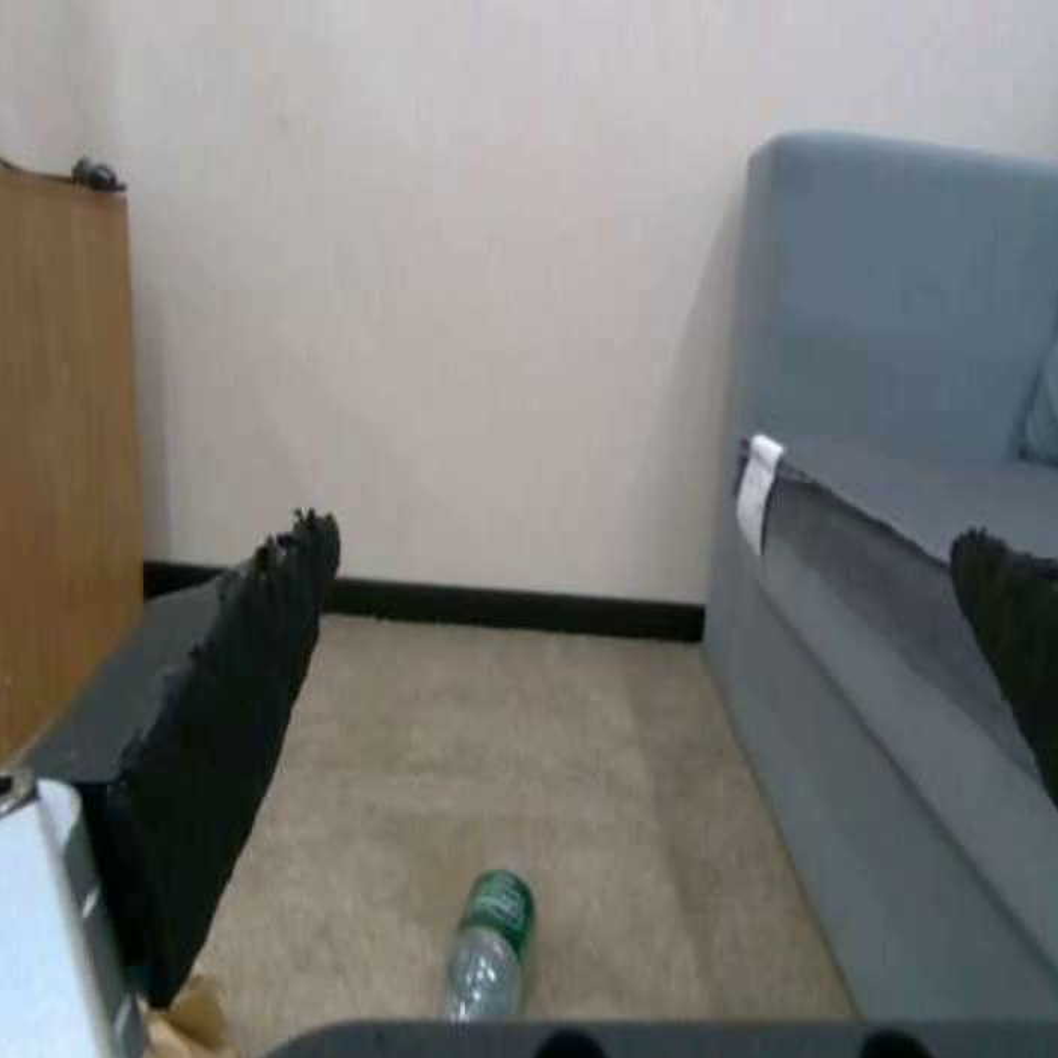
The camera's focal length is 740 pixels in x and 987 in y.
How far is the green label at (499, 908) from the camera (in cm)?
55.8
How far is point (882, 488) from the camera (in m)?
0.656
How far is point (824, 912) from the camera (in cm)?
65.6
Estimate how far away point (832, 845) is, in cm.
64.3
